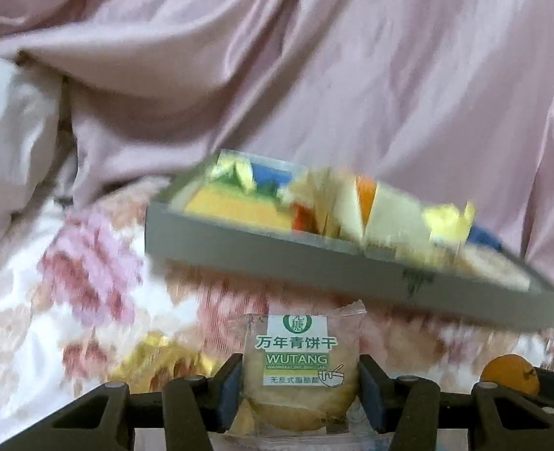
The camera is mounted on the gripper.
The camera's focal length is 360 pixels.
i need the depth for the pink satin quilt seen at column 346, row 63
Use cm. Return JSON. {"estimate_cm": 53.0}
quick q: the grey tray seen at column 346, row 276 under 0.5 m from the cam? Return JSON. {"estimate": true}
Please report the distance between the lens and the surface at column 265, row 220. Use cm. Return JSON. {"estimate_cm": 34.5}
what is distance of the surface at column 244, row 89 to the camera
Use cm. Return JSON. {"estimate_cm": 44.5}
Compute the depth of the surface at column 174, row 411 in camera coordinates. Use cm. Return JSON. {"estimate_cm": 7.7}
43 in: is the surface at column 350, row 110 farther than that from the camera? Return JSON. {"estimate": false}
